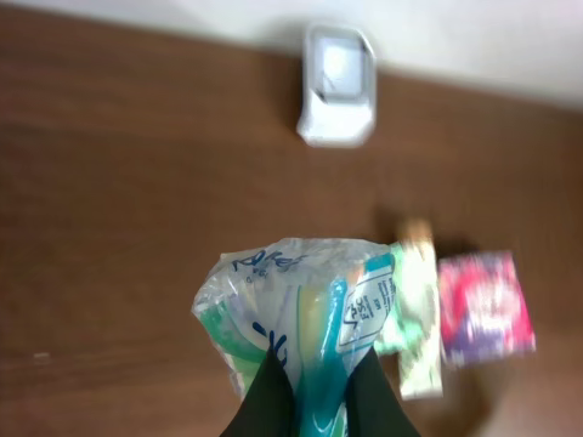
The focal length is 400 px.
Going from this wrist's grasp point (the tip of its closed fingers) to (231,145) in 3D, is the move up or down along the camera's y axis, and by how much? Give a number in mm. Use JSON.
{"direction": "up", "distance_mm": 127}

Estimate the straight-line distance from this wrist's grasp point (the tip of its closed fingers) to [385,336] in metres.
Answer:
0.387

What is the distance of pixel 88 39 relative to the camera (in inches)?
19.60

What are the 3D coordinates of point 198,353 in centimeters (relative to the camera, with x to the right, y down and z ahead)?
(-10.0, 14.7, 43.6)

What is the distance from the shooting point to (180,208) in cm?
47.3

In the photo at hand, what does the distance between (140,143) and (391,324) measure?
364 millimetres

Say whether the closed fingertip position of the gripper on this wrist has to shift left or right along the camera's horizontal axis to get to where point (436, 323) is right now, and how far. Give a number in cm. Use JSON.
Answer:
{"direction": "right", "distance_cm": 17.0}

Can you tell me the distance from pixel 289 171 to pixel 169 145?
15.1 centimetres

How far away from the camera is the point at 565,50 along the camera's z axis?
594mm

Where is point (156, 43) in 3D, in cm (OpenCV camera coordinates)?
(-17.2, -22.5, 52.0)

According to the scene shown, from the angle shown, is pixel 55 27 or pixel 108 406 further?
pixel 55 27

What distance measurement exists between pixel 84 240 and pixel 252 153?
0.215 metres

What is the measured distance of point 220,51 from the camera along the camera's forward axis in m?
0.542

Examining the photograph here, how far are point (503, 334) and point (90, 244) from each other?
495mm

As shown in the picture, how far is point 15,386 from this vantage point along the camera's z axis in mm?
388

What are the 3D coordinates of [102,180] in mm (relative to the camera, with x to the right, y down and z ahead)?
(-210, -43, 459)

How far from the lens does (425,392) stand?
49.1 cm

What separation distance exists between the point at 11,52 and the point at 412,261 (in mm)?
525

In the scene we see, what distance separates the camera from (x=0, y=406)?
15.01 inches

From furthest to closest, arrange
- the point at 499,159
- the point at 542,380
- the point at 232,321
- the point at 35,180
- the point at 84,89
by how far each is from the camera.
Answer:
the point at 499,159 → the point at 542,380 → the point at 84,89 → the point at 35,180 → the point at 232,321

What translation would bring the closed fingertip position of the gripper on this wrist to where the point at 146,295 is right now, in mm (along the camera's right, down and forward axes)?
(-162, 49, 343)

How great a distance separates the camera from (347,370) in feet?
0.264

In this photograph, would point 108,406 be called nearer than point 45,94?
Yes

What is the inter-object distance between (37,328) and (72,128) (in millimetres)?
218

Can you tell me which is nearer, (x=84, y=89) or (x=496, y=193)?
(x=84, y=89)

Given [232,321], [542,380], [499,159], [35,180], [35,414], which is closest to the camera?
[232,321]

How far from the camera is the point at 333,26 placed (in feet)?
1.749
